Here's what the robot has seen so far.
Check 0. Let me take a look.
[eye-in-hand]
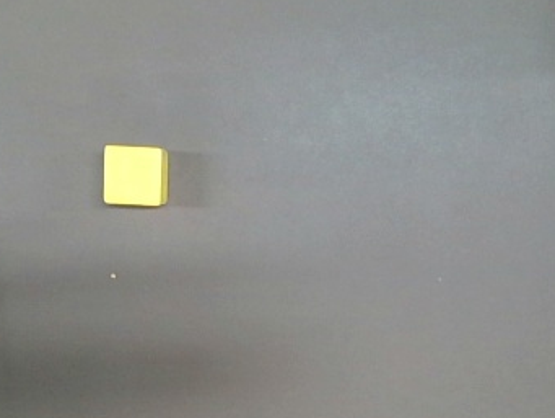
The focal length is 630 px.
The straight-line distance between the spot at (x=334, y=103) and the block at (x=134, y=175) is 19.1 centimetres.
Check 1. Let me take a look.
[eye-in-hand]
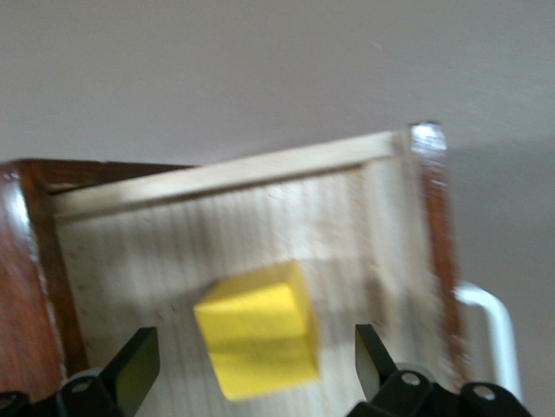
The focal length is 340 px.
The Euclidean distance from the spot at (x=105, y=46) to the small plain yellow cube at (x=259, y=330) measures 32.6 centimetres.
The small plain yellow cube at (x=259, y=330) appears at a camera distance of 14.9 centimetres.
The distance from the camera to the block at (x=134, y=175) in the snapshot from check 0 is 54.5 centimetres.
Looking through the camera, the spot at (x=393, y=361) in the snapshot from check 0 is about 59.8 centimetres away.
